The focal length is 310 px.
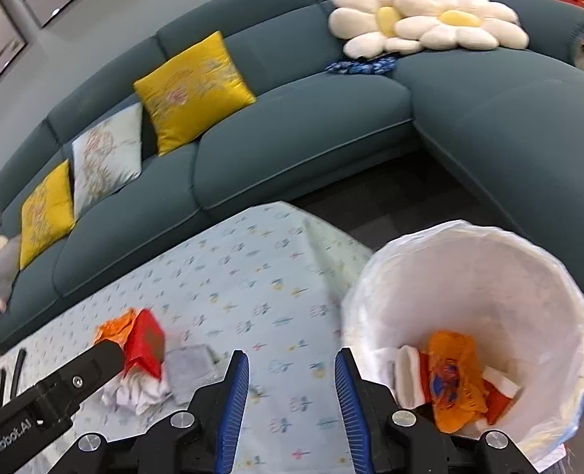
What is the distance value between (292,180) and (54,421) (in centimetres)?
86.5

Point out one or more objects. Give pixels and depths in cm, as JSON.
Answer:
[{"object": "white-lined bin", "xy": [559, 297], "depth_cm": 23.7}]

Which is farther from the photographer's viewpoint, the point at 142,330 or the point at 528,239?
the point at 528,239

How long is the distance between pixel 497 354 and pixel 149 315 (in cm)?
50.6

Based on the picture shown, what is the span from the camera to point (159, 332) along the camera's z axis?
0.41m

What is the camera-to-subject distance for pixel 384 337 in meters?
0.36

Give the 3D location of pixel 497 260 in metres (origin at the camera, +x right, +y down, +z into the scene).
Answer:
(0.241, 0.019, 0.314)

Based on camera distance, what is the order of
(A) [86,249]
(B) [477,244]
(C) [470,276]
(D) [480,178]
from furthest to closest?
(A) [86,249], (D) [480,178], (C) [470,276], (B) [477,244]

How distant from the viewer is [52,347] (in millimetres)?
535

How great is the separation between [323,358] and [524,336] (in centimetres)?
26.9

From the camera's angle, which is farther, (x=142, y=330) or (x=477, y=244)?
(x=142, y=330)

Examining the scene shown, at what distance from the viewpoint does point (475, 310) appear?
14.87 inches

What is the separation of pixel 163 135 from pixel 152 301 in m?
0.89

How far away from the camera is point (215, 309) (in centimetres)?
41.8

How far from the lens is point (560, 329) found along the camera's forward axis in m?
0.23

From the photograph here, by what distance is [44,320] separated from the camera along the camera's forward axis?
1.01m

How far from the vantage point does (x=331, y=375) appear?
11.47 inches

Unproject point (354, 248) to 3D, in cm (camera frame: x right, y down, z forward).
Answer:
(11.8, 2.1, 58.9)
